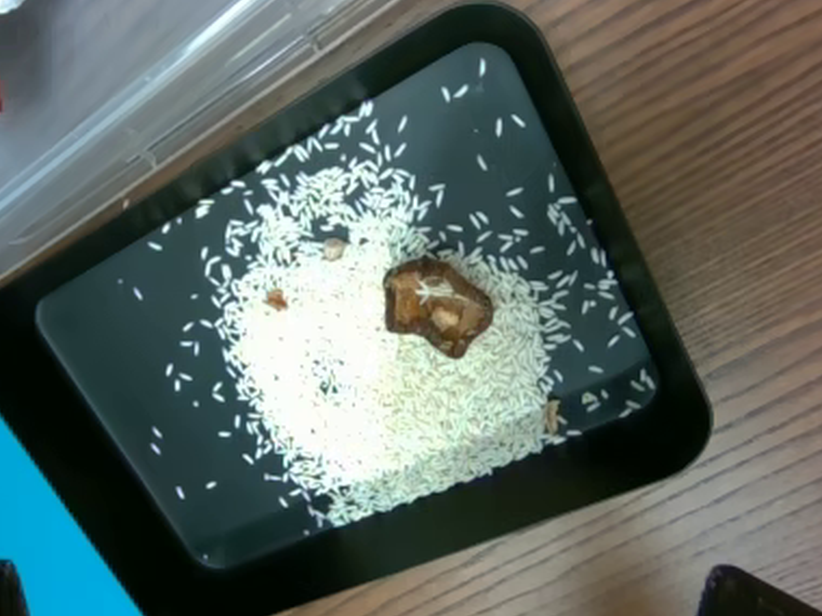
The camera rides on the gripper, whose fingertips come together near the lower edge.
Measured from the fingertips, the black tray at (202,593) is 0.291 m away.
